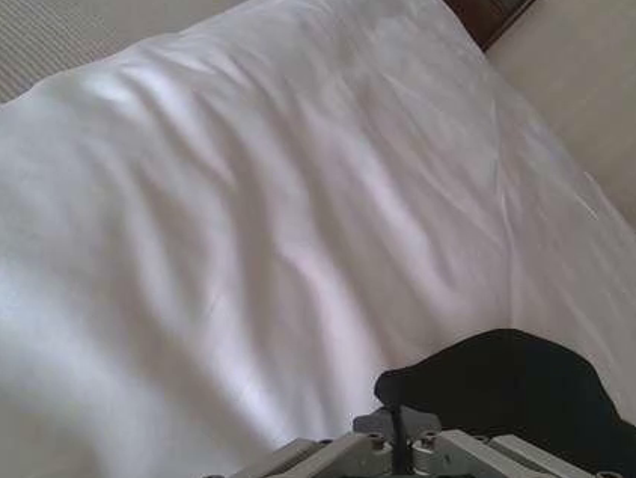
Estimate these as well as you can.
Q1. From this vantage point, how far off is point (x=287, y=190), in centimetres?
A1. approx. 33.6 cm

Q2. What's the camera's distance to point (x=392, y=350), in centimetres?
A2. approx. 29.9 cm

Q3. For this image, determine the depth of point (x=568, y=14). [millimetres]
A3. approx. 3046 mm

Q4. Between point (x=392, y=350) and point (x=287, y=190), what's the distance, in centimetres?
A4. approx. 10.6 cm

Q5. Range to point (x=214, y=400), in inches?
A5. approx. 8.3 in

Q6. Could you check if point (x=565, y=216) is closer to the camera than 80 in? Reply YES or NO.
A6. YES

